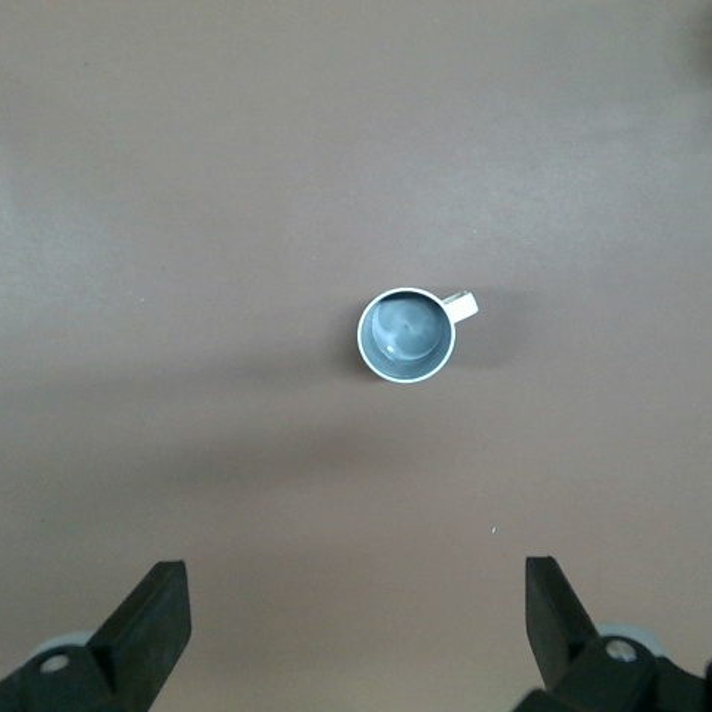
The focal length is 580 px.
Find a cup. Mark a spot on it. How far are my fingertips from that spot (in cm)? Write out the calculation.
Where the fingertips would meet: at (359, 567), depth ≈ 16.4 cm
Cup: at (408, 325), depth ≈ 57.9 cm
Forward = object depth - fingertip depth = 57.9 - 16.4 = 41.5 cm
Right of the fingertips ≈ 2.3 cm
Down from the fingertips ≈ -9.3 cm
Straight-line distance = √(forward² + right² + down²) = √(41.5² + 2.3² + (-9.3)²) = 42.6 cm
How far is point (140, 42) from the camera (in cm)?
55.0
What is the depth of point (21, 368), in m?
0.61
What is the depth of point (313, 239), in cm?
57.4
